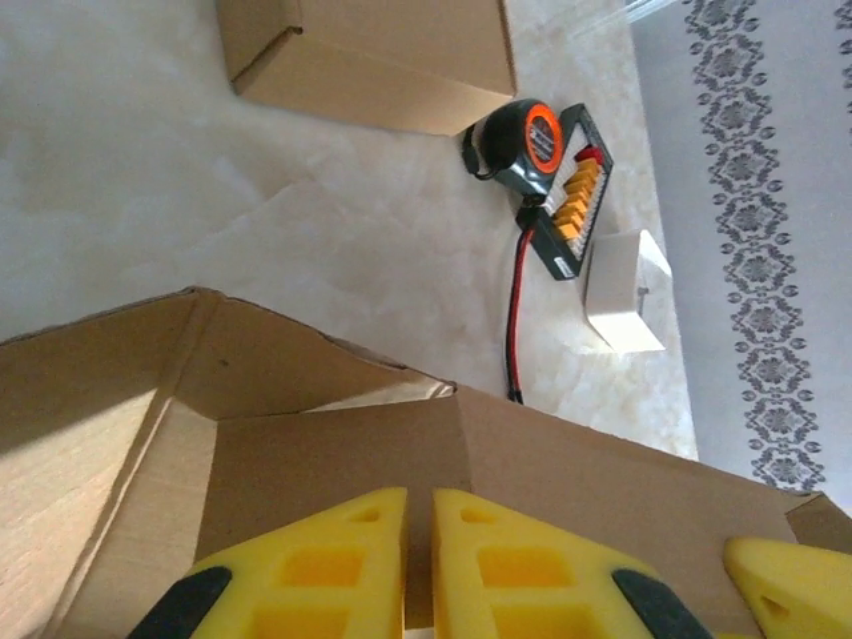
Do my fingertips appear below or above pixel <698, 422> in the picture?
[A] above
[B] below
[B] below
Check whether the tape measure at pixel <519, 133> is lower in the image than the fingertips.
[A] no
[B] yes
[A] no
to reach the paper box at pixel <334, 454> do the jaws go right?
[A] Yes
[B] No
[B] No
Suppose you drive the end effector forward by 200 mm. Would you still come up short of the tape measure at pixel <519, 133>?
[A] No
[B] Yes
[B] Yes
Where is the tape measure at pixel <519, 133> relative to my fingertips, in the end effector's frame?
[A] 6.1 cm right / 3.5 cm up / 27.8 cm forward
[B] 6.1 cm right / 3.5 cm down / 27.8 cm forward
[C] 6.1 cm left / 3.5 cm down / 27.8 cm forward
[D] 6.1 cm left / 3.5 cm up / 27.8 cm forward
[A] 6.1 cm right / 3.5 cm up / 27.8 cm forward
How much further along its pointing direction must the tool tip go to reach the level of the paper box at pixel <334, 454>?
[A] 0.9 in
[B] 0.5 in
[B] 0.5 in
